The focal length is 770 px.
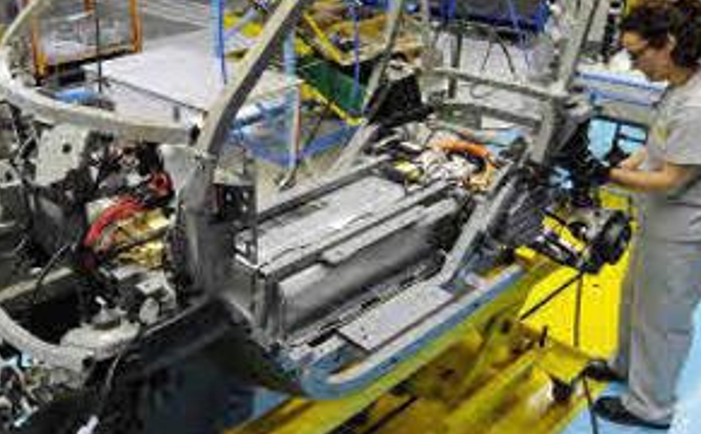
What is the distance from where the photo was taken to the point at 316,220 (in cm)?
296

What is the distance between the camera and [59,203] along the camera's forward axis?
2239mm

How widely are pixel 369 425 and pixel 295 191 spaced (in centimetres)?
108

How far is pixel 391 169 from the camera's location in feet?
11.2

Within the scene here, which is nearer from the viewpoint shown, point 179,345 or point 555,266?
point 179,345

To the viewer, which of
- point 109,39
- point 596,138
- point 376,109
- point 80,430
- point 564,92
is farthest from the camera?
point 109,39

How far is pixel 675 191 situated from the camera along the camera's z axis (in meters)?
3.30

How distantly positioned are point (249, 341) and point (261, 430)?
0.66 metres

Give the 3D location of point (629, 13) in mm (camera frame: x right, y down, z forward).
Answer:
(1080, -784, 3221)

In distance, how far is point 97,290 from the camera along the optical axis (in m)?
2.25

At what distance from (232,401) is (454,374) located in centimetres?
151

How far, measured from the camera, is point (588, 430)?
3.67 metres

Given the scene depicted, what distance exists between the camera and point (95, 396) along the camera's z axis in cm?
176

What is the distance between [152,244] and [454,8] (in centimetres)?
796

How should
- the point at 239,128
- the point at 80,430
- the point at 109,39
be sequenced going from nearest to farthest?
the point at 80,430 < the point at 239,128 < the point at 109,39

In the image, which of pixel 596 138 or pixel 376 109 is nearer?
pixel 376 109

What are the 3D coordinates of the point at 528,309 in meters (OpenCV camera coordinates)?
(1.00, 0.54, 4.48)

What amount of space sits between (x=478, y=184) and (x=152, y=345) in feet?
6.43

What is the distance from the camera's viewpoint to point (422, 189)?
10.5 ft

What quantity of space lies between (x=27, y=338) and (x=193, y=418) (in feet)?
1.71

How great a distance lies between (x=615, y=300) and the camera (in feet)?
15.7

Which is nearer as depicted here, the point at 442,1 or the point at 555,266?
the point at 555,266

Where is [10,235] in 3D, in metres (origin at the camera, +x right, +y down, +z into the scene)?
(-1.09, 0.06, 2.40)
